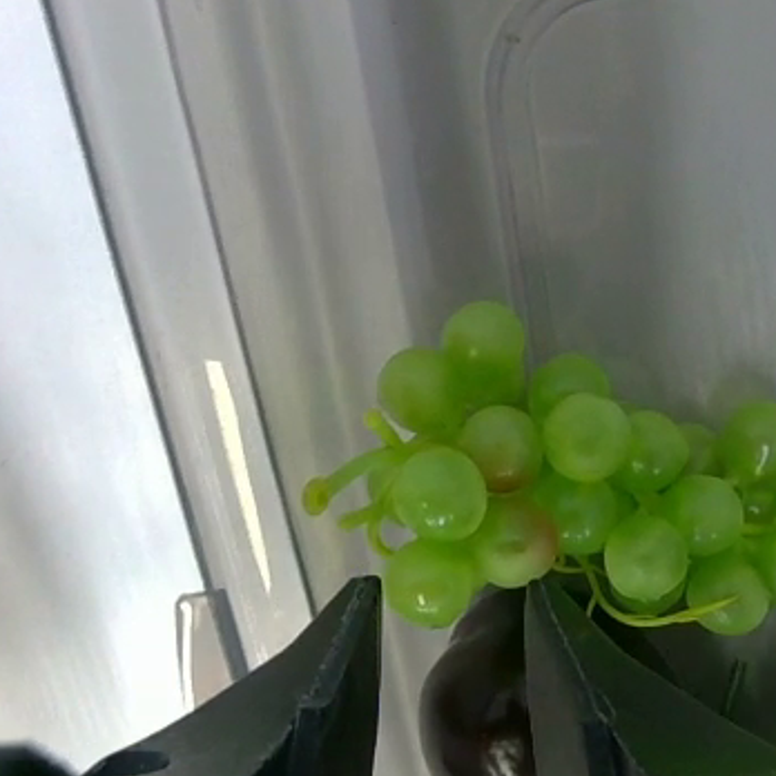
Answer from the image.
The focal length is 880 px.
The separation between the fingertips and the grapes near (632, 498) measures 0.06 m.
